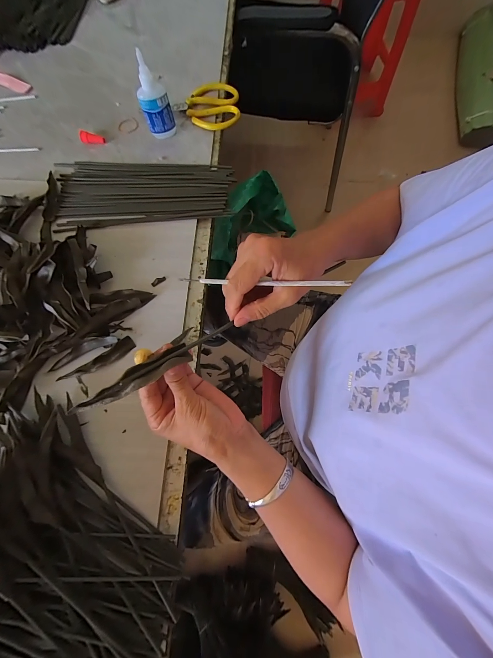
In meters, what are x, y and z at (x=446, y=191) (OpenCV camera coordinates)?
(0.203, -0.140, 0.266)

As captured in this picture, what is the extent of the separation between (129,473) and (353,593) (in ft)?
0.902

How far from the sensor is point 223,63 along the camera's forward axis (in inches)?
21.98

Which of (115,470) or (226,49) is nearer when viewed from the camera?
(115,470)

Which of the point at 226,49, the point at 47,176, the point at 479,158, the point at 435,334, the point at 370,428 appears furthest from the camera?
the point at 226,49

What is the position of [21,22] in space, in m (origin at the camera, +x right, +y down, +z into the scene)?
(-0.479, -0.653, 0.558)

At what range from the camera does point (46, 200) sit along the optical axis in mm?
443

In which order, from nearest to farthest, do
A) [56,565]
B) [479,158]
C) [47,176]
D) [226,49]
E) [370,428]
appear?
[370,428] → [479,158] → [56,565] → [47,176] → [226,49]

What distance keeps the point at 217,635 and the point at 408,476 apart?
0.977 metres

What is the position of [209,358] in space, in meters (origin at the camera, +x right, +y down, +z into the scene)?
(-0.154, 0.123, 1.081)

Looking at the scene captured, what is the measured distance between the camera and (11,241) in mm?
409

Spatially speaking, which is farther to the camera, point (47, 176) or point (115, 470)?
point (47, 176)

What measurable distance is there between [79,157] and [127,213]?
0.169 meters

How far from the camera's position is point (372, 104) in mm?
1362

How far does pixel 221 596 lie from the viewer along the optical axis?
2.702 feet

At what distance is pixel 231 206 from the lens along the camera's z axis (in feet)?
2.277

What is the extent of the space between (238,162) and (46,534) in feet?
5.254

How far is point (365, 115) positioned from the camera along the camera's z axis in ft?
4.694

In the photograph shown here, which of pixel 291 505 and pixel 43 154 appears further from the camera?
pixel 43 154

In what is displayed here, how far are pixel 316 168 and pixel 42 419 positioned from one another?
169.1 centimetres

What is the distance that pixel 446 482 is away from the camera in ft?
0.543

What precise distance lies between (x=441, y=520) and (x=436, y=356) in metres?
0.103

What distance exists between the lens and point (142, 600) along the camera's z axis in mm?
292
